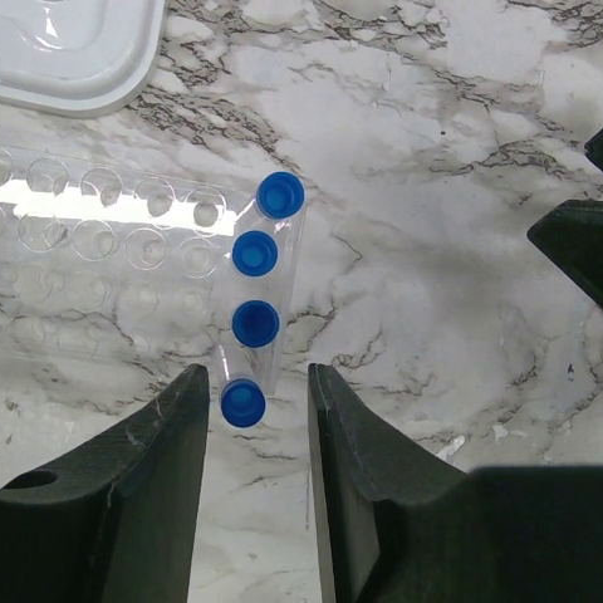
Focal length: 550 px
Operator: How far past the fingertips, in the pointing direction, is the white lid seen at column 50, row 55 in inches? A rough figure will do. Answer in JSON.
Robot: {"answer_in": 5}
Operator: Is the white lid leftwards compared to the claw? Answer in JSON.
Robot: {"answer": true}
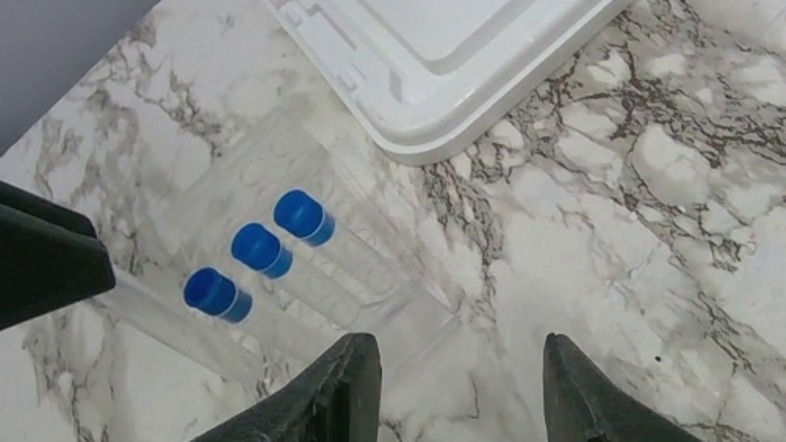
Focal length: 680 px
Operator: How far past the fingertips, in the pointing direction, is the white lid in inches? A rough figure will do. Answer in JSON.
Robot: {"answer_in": 8}
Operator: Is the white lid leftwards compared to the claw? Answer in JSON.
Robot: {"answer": true}
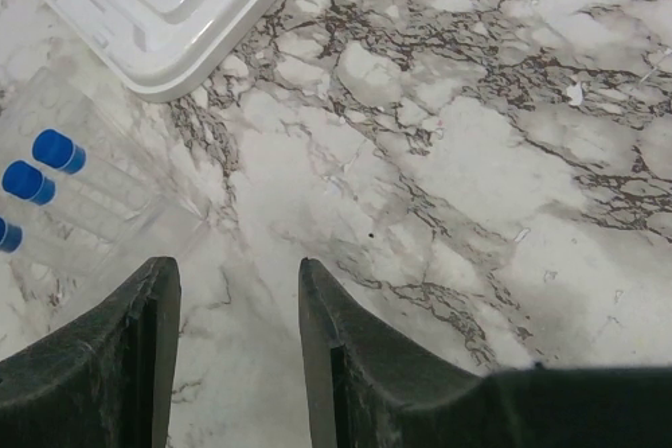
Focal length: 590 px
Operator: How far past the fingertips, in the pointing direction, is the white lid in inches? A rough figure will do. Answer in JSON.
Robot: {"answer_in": 8}
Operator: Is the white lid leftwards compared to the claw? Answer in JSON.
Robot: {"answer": true}
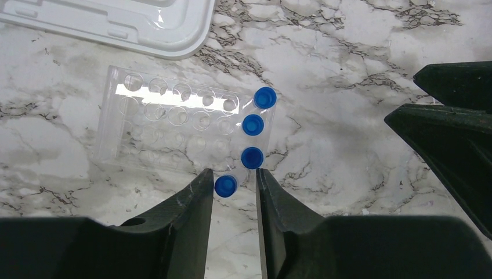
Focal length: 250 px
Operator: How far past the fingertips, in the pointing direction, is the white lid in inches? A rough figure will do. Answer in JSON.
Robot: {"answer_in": 5}
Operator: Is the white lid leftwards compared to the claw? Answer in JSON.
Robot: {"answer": true}
